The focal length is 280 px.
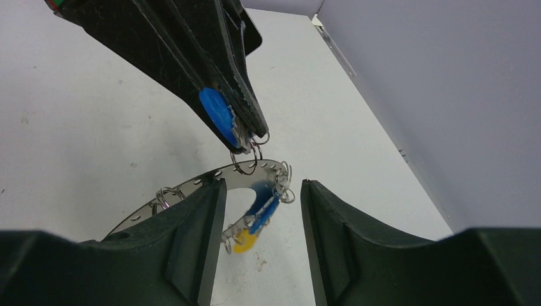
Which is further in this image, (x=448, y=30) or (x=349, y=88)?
(x=349, y=88)

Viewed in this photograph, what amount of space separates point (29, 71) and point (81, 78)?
5.6 centimetres

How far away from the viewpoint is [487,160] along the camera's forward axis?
45.3 centimetres

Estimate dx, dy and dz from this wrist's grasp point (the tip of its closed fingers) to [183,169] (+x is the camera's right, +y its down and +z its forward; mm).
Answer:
(-104, 3, 197)

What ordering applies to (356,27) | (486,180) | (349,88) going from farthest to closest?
(356,27) > (349,88) > (486,180)

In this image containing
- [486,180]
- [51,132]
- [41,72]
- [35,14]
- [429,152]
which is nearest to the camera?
[51,132]

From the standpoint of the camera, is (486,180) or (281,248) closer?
(281,248)

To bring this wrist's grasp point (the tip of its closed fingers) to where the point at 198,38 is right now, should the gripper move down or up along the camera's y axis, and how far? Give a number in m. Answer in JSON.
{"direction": "up", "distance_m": 0.058}

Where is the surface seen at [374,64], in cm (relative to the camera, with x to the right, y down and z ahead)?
(24.1, -20.0, 62.8)

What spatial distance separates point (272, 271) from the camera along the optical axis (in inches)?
12.52

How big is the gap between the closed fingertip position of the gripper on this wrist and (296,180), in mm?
259

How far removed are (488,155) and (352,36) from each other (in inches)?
15.46

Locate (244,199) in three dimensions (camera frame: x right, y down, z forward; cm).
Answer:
(-3.0, 6.0, 35.5)

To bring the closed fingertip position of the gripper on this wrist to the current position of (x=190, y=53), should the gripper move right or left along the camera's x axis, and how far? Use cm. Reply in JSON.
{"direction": "left", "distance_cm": 2.5}

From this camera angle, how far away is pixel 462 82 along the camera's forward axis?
0.471 m

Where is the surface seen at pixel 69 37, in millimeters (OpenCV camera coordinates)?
(-287, -167, 395)

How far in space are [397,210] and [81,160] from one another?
450 mm

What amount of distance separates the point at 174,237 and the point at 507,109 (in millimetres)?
529

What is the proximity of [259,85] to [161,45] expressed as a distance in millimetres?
404

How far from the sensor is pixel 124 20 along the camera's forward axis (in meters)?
0.098

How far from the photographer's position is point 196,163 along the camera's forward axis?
1.177 feet

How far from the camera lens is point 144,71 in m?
0.100

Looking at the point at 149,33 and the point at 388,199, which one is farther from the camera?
the point at 388,199

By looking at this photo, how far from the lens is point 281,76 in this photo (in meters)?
0.528

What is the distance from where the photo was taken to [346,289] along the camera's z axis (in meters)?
0.071

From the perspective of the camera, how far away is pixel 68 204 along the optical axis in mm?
278

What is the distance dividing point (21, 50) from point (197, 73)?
403 millimetres
